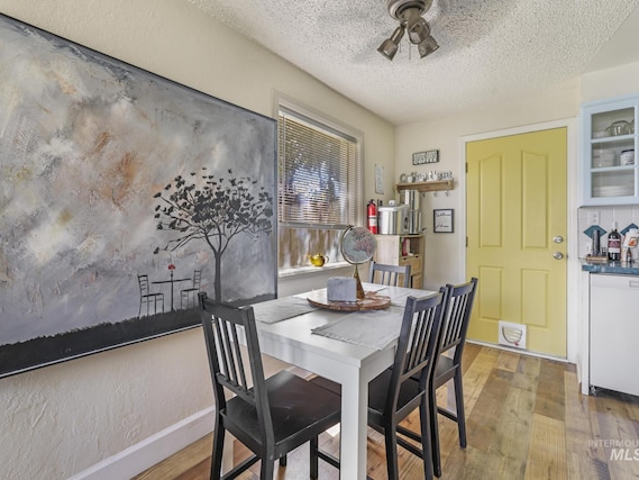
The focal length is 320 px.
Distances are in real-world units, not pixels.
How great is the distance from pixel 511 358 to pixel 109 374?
10.9 ft

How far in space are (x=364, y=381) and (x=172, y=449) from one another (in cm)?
129

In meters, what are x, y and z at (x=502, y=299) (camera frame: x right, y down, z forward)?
(1.87, 0.61, 3.35)

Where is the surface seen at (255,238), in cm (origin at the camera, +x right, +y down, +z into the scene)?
(-43, -1, 215)

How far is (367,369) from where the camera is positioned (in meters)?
1.16

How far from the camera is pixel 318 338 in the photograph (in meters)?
1.29

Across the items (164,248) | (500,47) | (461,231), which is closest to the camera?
(164,248)

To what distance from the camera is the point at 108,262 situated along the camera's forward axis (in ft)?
4.74

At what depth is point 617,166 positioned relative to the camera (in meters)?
2.63

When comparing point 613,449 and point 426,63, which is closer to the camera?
point 613,449

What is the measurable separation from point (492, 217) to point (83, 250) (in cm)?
349

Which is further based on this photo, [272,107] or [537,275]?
[537,275]

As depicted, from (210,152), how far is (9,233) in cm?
99

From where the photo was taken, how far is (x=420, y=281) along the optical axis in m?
3.71

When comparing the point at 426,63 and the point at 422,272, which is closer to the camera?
the point at 426,63

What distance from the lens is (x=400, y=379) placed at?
1.26 metres

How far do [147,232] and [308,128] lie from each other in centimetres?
168

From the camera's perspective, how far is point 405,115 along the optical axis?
3622mm

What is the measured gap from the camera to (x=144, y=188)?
5.14ft

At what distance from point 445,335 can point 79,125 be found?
1915mm

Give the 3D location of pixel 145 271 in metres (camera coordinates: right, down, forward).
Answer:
(-0.87, 0.16, 1.58)

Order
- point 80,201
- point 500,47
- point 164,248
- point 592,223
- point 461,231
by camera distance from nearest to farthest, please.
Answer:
point 80,201
point 164,248
point 500,47
point 592,223
point 461,231

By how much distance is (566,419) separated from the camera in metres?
2.09
